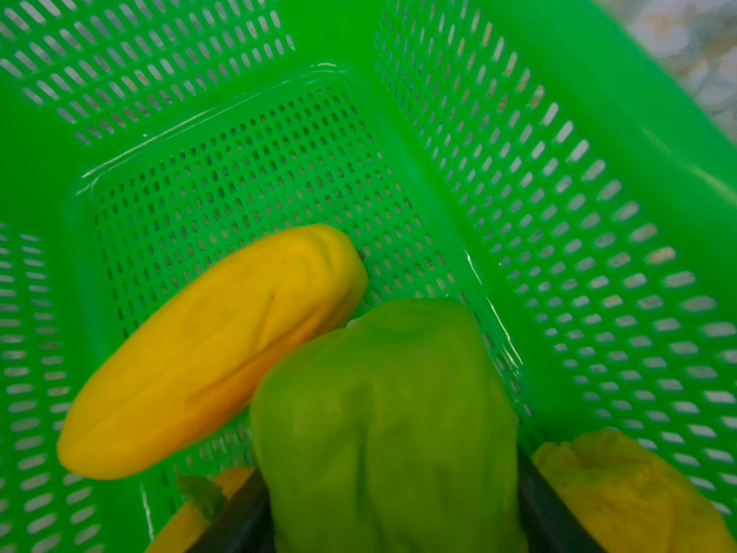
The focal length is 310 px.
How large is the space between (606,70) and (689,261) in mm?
53

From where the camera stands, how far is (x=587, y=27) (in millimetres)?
81

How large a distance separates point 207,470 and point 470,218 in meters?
0.170

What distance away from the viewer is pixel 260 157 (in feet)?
0.626

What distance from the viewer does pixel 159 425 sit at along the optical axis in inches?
4.58

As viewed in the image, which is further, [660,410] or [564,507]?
[660,410]

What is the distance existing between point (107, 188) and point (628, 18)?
13.90 inches

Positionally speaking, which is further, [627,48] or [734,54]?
[734,54]

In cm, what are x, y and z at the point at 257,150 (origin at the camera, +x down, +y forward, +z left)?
(-7.3, 19.2, 6.7)

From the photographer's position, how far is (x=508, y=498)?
67 millimetres

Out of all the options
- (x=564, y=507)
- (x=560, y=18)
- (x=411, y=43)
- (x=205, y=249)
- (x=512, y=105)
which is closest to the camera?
(x=564, y=507)

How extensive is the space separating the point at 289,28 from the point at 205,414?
194 mm

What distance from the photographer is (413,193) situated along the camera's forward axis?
0.175 m

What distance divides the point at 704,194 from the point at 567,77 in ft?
0.152

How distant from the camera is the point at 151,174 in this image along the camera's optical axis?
196 millimetres

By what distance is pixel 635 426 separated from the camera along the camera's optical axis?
0.112 meters

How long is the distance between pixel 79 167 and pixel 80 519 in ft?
0.553

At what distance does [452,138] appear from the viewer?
14.7cm

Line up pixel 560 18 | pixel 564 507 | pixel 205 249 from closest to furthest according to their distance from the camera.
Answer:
1. pixel 564 507
2. pixel 560 18
3. pixel 205 249

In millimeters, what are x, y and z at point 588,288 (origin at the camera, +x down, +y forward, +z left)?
(4, 109, -81)

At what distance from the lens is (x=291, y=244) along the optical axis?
0.420 ft

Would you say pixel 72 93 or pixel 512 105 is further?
pixel 72 93

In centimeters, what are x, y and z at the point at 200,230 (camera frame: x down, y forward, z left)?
(-2.5, 18.3, 9.5)
